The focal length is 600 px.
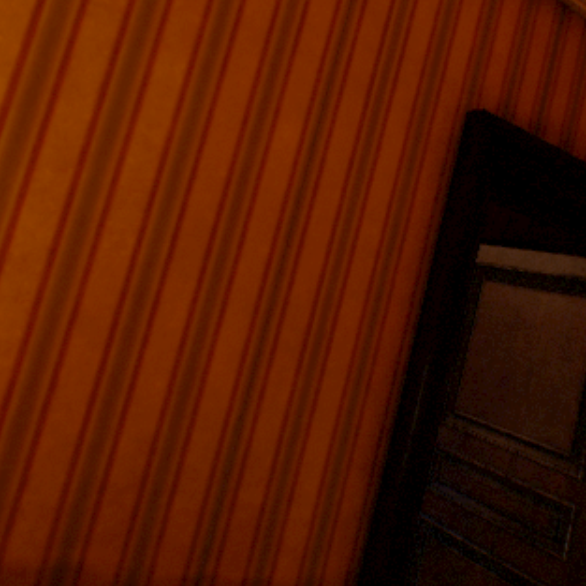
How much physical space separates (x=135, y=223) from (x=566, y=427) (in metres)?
2.26

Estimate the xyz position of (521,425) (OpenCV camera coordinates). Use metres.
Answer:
(1.16, 0.67, 2.95)

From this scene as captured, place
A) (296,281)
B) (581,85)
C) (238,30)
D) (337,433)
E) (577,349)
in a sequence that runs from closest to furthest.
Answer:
(238,30)
(296,281)
(337,433)
(581,85)
(577,349)

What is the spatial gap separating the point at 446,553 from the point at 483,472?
468 millimetres

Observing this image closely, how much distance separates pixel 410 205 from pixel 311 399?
2.04 feet

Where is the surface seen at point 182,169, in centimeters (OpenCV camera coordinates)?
(-25, -30, 146)

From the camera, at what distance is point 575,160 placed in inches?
75.2

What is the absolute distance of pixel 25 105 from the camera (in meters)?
1.31

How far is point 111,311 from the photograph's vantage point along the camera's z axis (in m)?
1.44

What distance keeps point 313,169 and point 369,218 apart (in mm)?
221

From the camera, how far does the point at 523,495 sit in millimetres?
2901

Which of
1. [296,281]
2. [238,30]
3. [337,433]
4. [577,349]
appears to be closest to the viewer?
[238,30]

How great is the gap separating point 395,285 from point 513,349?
1590mm

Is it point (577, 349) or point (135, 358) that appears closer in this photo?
point (135, 358)

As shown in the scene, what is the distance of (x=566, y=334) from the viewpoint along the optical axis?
282cm

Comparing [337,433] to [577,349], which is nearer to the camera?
[337,433]

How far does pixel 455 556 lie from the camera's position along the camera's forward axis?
3.15m

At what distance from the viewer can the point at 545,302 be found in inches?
116

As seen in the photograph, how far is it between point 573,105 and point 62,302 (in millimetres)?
1747

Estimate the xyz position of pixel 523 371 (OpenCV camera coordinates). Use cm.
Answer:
(119, 40, 298)

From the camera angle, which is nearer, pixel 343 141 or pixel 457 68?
pixel 343 141

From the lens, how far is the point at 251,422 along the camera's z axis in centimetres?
162

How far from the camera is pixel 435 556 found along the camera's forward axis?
128 inches
